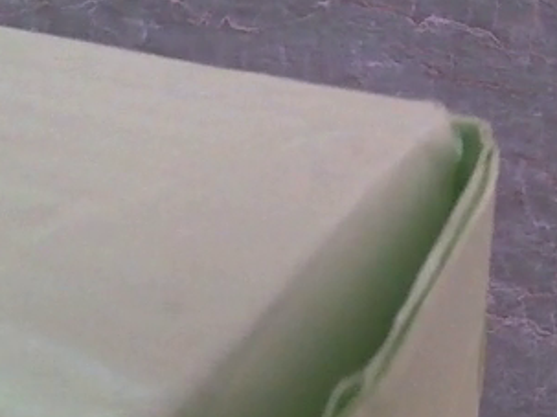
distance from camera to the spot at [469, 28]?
13.7 in
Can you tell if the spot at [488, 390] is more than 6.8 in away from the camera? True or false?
true
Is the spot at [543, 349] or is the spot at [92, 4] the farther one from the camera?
the spot at [92, 4]
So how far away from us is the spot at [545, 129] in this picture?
12.9 in
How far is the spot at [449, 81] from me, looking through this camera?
13.1 in
